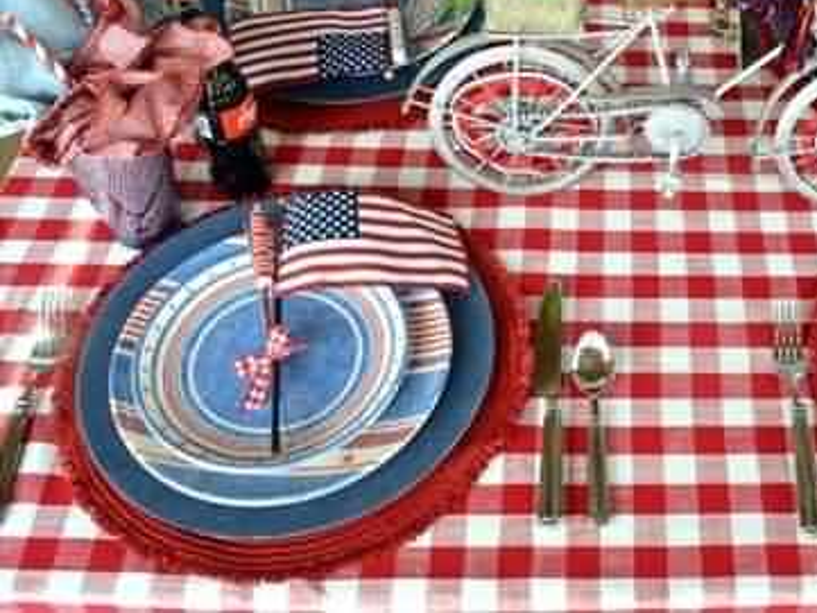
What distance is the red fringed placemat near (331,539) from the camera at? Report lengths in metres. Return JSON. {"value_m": 1.280}
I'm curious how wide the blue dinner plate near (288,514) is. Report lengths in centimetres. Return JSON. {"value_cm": 30.5}
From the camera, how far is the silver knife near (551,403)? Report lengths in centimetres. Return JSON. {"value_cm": 138.2}
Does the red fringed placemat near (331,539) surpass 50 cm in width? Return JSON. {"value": false}
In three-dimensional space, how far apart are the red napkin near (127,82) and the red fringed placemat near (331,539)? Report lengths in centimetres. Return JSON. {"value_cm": 38.1}
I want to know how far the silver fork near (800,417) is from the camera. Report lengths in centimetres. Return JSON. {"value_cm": 138.0}
